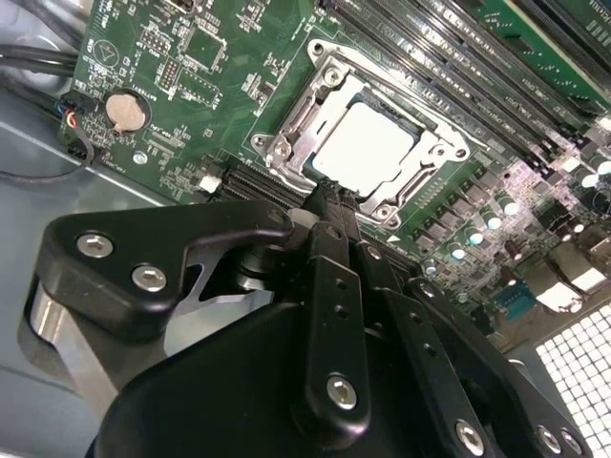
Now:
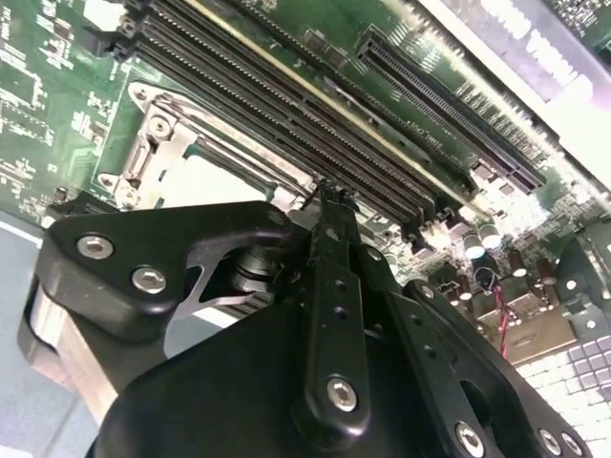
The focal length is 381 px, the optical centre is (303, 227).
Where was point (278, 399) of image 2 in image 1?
on the gripper
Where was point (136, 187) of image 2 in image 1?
[292, 142]
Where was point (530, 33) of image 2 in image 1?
out of view
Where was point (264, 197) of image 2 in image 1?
[413, 141]
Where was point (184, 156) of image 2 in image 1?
[348, 106]
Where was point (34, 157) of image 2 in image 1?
[194, 123]
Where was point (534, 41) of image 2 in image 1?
out of view
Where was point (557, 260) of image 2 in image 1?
out of view
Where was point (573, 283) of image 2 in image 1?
out of view
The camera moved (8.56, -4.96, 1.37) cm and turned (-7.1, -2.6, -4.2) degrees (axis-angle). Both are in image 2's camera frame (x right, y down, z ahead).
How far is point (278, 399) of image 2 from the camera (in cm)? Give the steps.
In image 1: it moves with the camera, so can't triangulate
Depth by eye ≈ 6.4 cm
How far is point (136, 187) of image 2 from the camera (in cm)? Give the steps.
In image 1: (292, 142)
Lens distortion: small
Without the rotation = (292, 142) rotated by (7.1, 2.6, 4.2) degrees = (317, 91)
Shift in x = 317 − 136 = 181 px
Pixels from centre = 317 − 303 = 14 px
Depth = (focal length × move right − pixels from centre × move ahead) / shift = (381 × 8.56 − 14 × 1.37) / 181 = (3261.36 − 19.18) / 181 = 3242.18 / 181 = 17.9 cm
